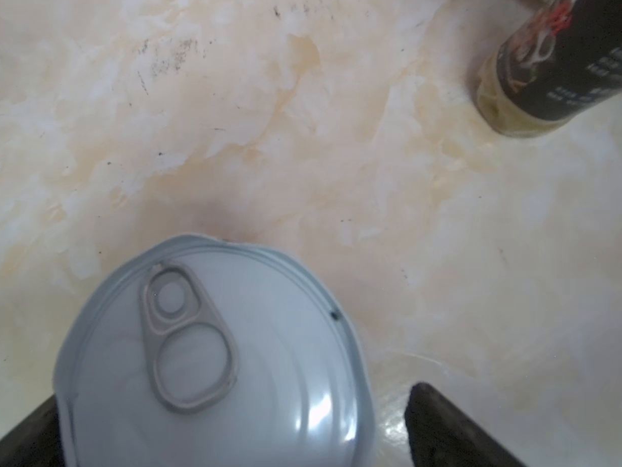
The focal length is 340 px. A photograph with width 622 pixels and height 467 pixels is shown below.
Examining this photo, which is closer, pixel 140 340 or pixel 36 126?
pixel 140 340

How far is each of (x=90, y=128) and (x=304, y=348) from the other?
0.456ft

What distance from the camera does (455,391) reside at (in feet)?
0.477

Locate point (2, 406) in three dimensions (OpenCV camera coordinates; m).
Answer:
(-0.127, 0.067, 0.121)

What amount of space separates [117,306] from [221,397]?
0.031 metres

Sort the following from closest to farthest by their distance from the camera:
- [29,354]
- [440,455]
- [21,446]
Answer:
[21,446]
[440,455]
[29,354]

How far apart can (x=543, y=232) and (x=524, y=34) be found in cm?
7.2

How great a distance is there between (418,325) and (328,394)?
0.076m

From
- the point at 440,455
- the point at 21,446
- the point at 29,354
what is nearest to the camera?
the point at 21,446

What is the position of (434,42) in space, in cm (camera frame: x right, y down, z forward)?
(5.5, -8.4, 16.8)

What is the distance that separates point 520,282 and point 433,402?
0.267ft

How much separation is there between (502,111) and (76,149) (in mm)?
186

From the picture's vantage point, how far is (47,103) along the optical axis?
0.462 feet

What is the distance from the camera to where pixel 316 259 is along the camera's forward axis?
14.6 centimetres

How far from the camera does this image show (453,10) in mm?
171

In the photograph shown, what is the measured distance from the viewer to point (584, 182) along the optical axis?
164 millimetres

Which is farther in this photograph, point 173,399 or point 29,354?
point 29,354

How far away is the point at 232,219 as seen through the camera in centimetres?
14.4

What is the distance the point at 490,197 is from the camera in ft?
0.521

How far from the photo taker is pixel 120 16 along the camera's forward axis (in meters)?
0.152

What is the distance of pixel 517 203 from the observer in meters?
0.160

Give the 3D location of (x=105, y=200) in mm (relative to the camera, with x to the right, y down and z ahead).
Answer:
(-93, -14, 138)

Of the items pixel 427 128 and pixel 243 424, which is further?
pixel 427 128
